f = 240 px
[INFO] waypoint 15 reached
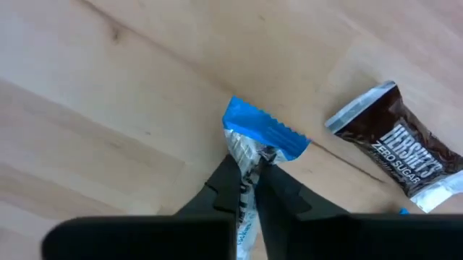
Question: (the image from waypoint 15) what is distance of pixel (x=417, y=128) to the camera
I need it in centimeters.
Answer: 10.5

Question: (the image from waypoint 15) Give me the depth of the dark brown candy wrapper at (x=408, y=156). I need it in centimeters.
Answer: 11.0

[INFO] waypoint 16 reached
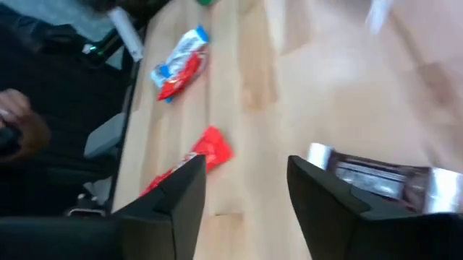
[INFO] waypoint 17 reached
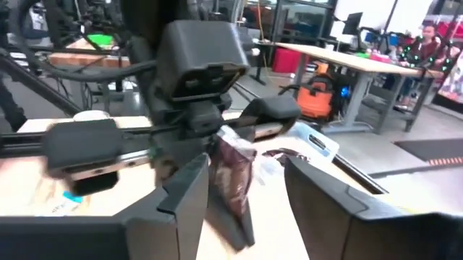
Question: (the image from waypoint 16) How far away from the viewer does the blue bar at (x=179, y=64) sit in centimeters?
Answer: 32.6

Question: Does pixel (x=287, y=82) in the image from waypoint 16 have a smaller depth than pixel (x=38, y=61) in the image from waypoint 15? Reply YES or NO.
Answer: NO

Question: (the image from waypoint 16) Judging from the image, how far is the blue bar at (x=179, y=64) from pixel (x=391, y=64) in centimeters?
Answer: 24.8

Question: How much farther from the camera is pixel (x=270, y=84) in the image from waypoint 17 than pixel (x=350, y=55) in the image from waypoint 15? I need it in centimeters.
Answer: 434.8

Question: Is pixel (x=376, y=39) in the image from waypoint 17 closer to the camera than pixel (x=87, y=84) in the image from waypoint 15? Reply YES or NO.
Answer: NO

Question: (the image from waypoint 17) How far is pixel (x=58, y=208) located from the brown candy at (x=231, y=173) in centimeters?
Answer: 35.2

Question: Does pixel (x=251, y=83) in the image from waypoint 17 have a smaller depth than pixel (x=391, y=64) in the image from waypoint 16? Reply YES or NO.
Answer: NO

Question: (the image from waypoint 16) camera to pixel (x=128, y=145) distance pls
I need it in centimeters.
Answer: 36.8

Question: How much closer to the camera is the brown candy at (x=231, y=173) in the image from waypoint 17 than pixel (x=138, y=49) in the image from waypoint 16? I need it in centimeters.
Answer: 31.5

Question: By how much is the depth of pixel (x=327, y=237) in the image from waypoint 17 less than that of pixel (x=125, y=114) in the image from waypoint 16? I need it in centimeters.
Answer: 34.3

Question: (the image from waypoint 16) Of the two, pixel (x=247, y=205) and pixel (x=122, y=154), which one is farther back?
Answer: pixel (x=122, y=154)

